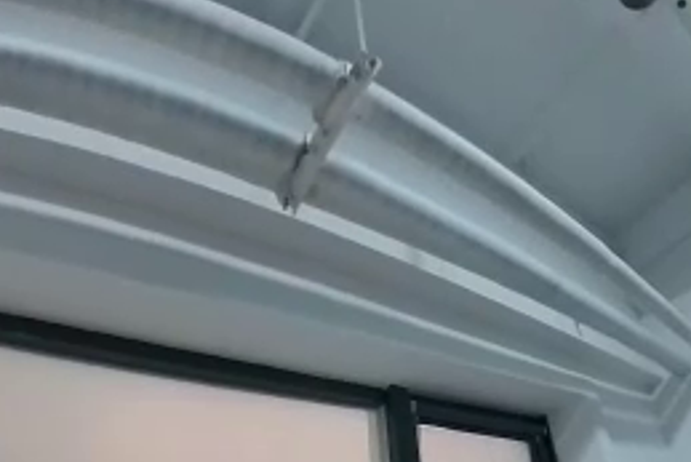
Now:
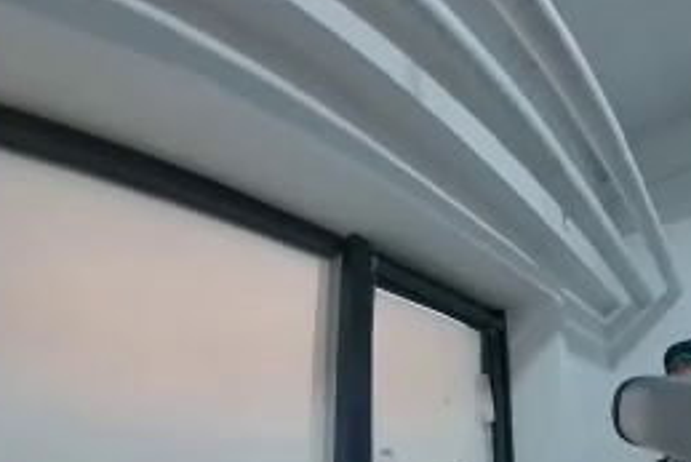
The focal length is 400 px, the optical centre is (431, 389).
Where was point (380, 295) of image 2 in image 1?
[424, 430]
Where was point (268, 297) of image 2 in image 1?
[324, 451]
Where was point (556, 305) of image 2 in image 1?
[592, 402]
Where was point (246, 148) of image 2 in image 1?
[289, 340]
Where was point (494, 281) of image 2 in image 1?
[527, 396]
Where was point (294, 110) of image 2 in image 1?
[320, 305]
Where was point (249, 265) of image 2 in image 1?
[307, 429]
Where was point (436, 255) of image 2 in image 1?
[466, 386]
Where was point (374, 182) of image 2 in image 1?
[397, 346]
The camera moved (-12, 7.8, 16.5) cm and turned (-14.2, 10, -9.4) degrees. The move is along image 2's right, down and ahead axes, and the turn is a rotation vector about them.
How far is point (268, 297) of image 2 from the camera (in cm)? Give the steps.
Match in image 1: (324, 451)
Lens distortion: too large to triangulate
Depth by eye ≈ 106.3 cm
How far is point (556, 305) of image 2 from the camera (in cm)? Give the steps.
Match in image 1: (592, 402)
Lens distortion: small
Without the rotation = (592, 402) rotated by (14.2, -10, 9.4) degrees = (521, 324)
Parallax in x = 521 − 556 = -35 px
Pixels from centre = 521 − 431 = 90 px
Depth = (focal length × move right − pixels from centre × move ahead) ÷ parallax = (400 × (-12) − 90 × 16.5) ÷ (-35) = (-4800 − 1485) ÷ (-35) = -6285 ÷ (-35) = 179.6 cm
